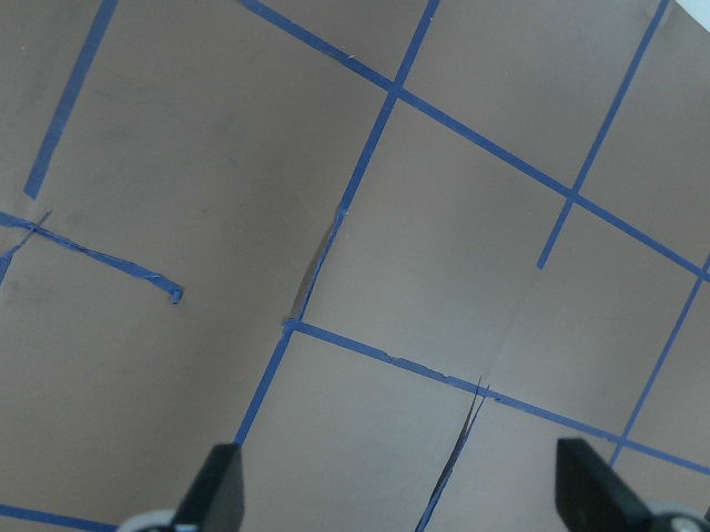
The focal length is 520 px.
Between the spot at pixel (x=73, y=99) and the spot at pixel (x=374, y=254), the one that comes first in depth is the spot at pixel (x=73, y=99).
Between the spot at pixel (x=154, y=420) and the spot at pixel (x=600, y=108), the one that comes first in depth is the spot at pixel (x=154, y=420).
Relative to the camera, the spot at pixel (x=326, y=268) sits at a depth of 48.4 centimeters.
